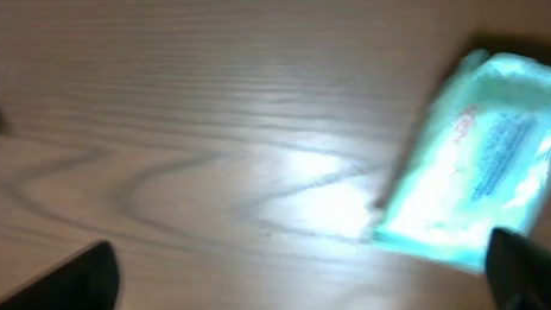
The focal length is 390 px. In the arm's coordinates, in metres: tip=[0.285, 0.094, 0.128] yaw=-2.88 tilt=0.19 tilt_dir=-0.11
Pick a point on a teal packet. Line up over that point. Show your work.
Teal packet: at (512, 108)
Going straight down, the gripper lands at: (338, 101)
Offset right in the image ≈ 0.085 m
Offset up in the image ≈ 0.008 m
Image right, in the arm's axes = (cos(yaw), sin(yaw)) = (cos(-2.88), sin(-2.88)) = (-0.966, -0.259)
Image up, in the arm's axes = (-sin(yaw), cos(yaw)) = (0.259, -0.966)
Move = offset right · image right + offset up · image up = 0.085 · (-0.966, -0.259) + 0.008 · (0.259, -0.966) = (-0.080, -0.030) m
Goal = tip + move = (0.285, 0.094) + (-0.080, -0.030) = (0.205, 0.064) m
Distance to move = √((-0.080)² + (-0.030)²) = 0.085 m
Already lined up (within 0.02 m)? 0.085 ≥ 0.02, so no
